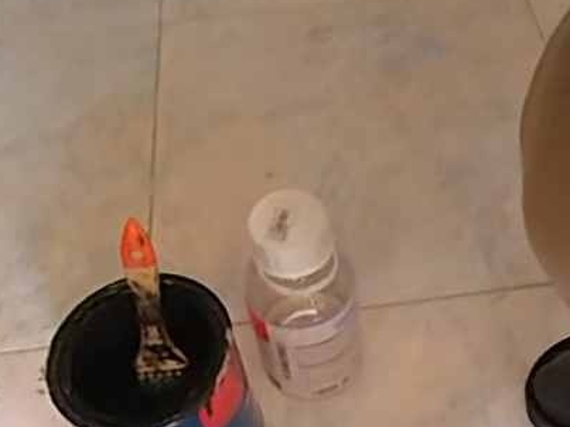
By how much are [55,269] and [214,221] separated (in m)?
0.134

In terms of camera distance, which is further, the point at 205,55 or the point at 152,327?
the point at 205,55

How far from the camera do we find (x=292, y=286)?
1.676 feet

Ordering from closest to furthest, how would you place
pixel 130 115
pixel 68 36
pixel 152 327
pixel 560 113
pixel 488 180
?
pixel 560 113
pixel 152 327
pixel 488 180
pixel 130 115
pixel 68 36

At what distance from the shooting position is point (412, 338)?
0.635m

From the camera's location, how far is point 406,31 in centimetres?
85.2

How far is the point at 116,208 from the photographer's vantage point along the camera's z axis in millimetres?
735

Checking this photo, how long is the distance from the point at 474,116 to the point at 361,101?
4.40 inches

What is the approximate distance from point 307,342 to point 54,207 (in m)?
0.307

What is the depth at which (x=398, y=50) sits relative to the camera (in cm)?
83.7

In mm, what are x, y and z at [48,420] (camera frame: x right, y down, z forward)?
(-170, 151, 622)

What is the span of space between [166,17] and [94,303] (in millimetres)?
467

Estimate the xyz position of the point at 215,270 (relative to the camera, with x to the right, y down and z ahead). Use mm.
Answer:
(-57, 48, 697)

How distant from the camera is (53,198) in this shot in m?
0.768

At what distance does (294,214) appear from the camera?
1.643 ft

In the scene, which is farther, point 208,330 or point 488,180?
point 488,180

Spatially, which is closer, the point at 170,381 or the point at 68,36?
the point at 170,381

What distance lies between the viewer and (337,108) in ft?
2.611

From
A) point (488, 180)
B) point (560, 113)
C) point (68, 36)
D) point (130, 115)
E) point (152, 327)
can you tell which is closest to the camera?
point (560, 113)

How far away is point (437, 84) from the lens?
80.2 cm

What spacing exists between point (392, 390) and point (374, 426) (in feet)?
0.103

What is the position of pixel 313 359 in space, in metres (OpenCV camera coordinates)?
(0.019, 0.097, 0.552)

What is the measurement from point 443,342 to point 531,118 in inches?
17.87
